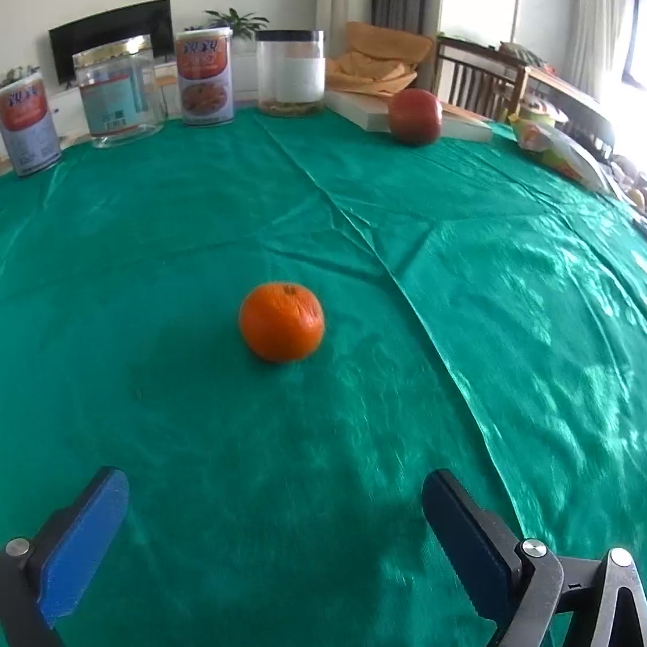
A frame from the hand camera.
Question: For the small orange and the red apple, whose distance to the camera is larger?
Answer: The red apple

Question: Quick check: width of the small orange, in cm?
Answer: About 3.3 centimetres

